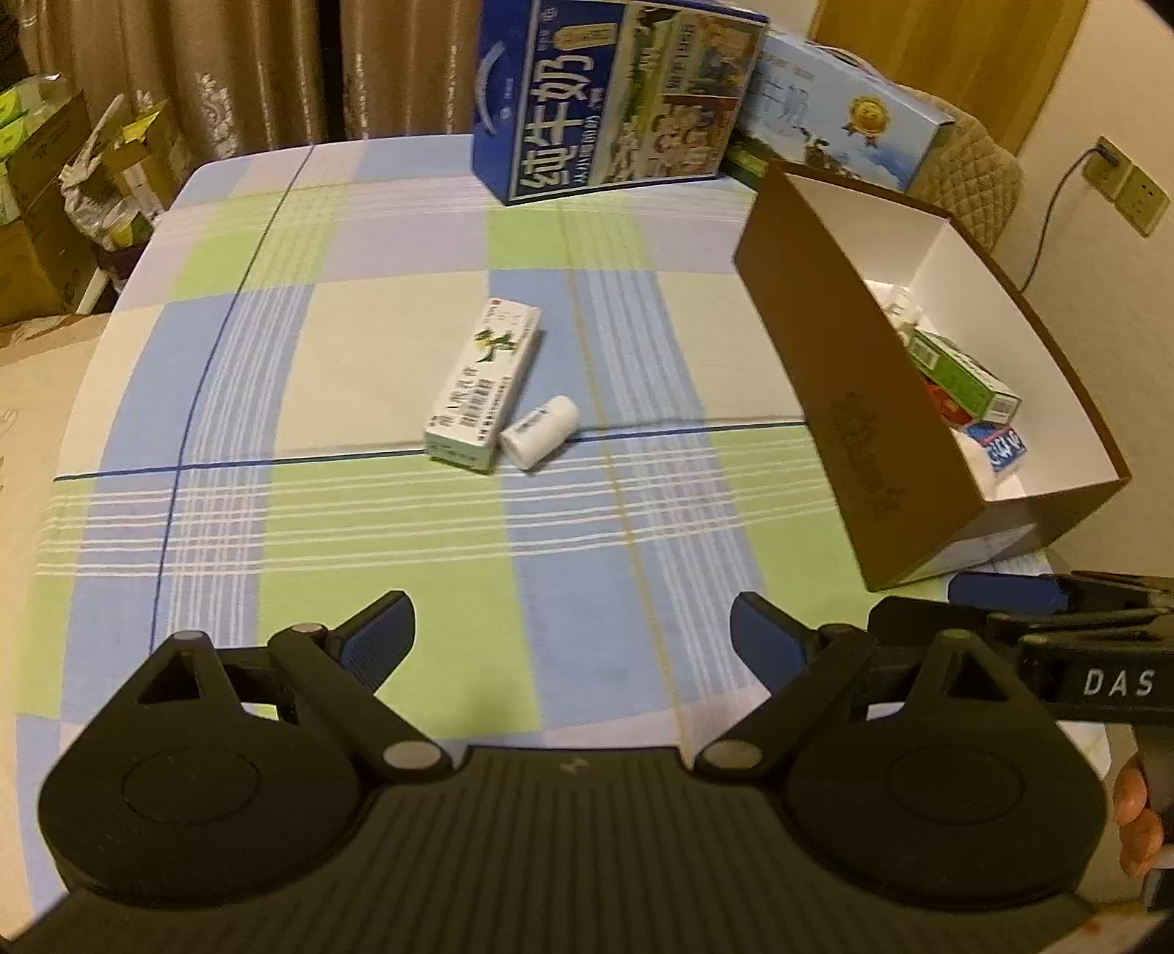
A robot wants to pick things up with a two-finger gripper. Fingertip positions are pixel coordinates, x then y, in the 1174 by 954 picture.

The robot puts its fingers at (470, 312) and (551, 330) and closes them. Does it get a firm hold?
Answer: No

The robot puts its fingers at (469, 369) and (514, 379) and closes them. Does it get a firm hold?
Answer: No

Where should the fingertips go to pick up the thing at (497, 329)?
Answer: [[437, 362], [547, 387]]

